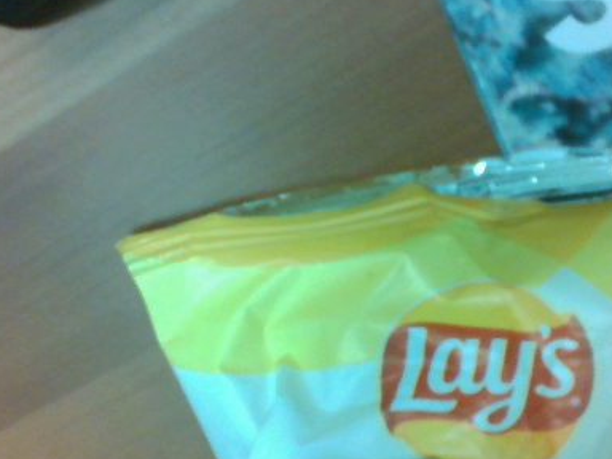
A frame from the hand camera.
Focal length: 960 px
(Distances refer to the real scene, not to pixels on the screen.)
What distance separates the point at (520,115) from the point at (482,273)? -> 29 mm
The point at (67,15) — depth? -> 148 mm
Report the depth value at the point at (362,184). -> 152 mm
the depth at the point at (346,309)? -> 132 mm
